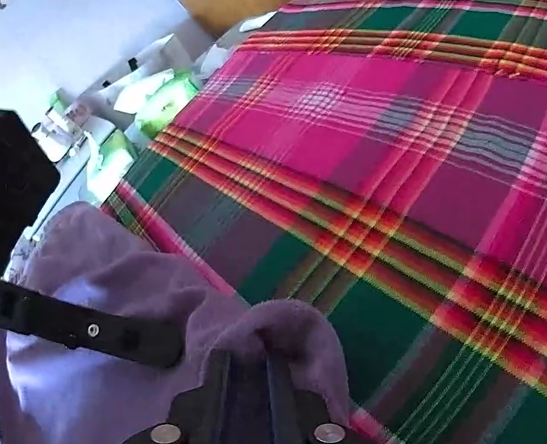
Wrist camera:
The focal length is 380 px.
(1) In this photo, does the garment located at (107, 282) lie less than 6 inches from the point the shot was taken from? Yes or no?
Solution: No.
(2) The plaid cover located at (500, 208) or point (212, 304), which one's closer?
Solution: The plaid cover located at (500, 208).
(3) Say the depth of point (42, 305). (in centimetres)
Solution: 12.5 centimetres.
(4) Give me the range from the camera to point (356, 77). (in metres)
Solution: 0.221 metres.
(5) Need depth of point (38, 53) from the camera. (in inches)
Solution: 45.1 inches.
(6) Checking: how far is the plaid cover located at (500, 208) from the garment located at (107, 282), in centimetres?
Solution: 20.2 centimetres.
